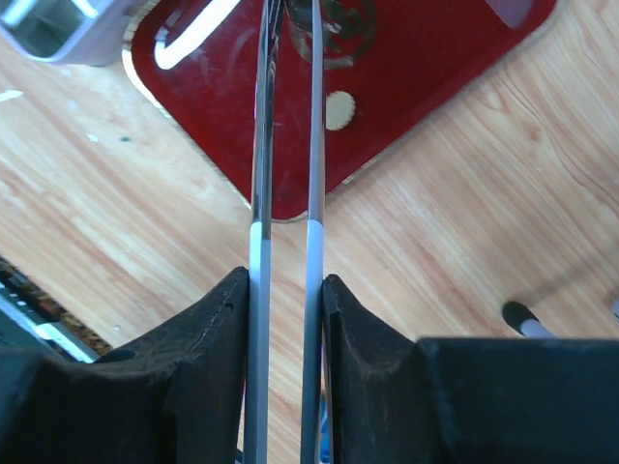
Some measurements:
The depth of pixel (79, 281) is 345 mm.
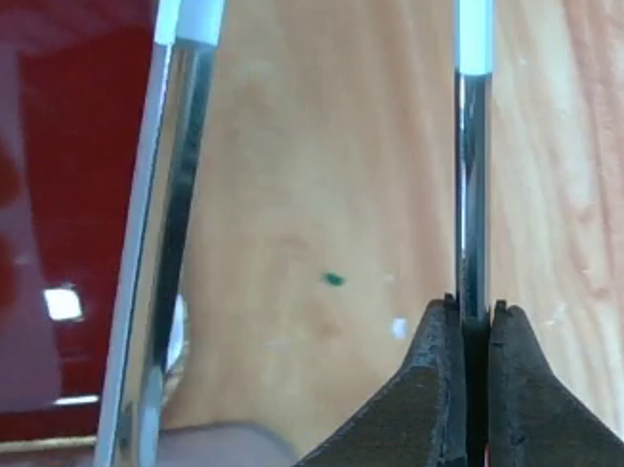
The depth of pixel (357, 159) is 259 mm.
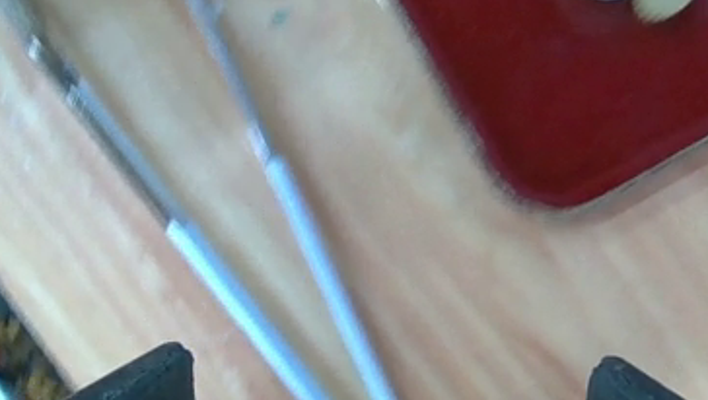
The depth of pixel (557, 185) is 325 mm.
